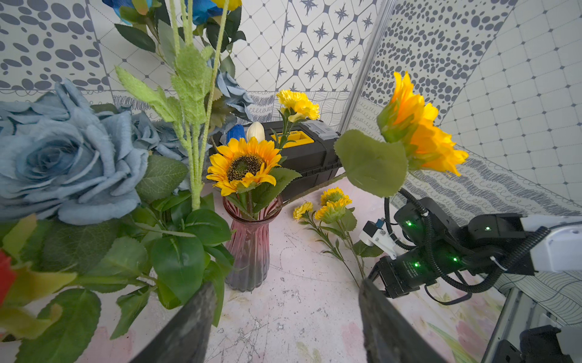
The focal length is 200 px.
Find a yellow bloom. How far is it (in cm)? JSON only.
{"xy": [243, 164], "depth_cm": 27.4}
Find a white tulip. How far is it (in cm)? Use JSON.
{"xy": [255, 129], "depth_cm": 36.4}
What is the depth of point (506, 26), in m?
0.496
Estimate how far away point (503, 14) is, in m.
0.496
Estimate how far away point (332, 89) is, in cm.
79.6
